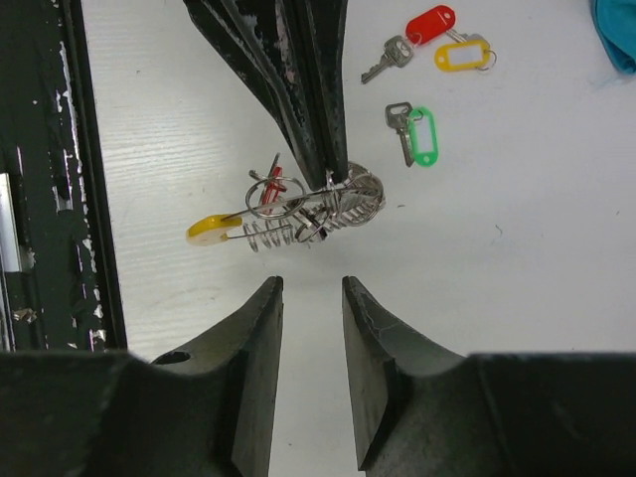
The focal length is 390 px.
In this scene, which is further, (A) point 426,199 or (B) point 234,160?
(A) point 426,199

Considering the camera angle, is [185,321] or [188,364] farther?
[185,321]

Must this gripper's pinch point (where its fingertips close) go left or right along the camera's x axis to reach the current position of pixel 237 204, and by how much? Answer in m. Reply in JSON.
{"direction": "left", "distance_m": 0.060}

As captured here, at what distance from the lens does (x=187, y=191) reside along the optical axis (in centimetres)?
29.0

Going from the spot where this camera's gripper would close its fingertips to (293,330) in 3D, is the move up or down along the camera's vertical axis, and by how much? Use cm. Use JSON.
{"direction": "down", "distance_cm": 5.3}

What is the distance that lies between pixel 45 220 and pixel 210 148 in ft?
0.415

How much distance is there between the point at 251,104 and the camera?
0.979ft

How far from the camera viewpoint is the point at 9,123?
27.0 cm

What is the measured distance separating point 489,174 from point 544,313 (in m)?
0.129

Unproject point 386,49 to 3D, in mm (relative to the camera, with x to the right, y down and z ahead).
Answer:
(55, -155, 314)

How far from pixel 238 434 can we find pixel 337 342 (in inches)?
9.73

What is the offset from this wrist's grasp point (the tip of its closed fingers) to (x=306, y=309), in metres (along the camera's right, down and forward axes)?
(-0.007, 0.037, 0.151)

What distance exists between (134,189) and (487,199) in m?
0.281

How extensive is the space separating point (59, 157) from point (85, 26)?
0.099 m

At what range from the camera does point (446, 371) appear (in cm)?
4.2

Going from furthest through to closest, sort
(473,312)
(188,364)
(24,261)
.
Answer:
(473,312), (24,261), (188,364)

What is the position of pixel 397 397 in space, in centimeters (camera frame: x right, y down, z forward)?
(1.1, 2.1, 5.2)

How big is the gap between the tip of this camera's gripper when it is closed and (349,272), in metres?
0.159

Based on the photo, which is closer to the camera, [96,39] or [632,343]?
[96,39]

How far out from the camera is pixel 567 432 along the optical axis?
31 millimetres

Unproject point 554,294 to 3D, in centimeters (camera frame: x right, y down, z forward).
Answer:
(20.5, 4.8, 33.3)

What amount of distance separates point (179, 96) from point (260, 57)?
0.220 metres

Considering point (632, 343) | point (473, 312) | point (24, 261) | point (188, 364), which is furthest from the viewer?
point (632, 343)

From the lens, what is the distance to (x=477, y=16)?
32.9 cm

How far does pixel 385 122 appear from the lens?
12.36 inches

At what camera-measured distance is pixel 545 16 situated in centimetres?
33.9

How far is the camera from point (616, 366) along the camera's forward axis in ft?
0.113
